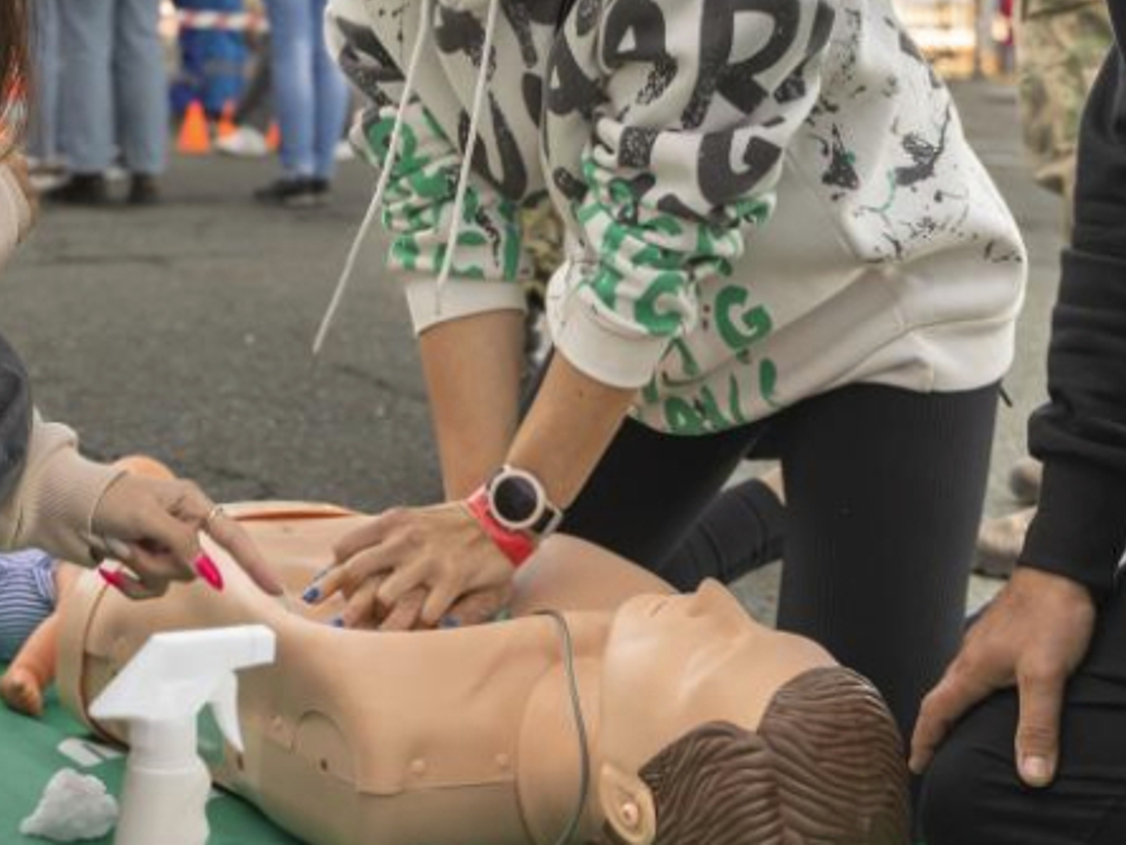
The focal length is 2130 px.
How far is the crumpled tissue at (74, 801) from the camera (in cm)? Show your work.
Edge pixels: (20, 822), (116, 822)
True size ≈ 8.3 cm
Apparent size = 116 − 20 = 96 px
Distance from the camera = focal length × true size / apparent size = 2130 × 8.3 / 96 = 184.2 cm
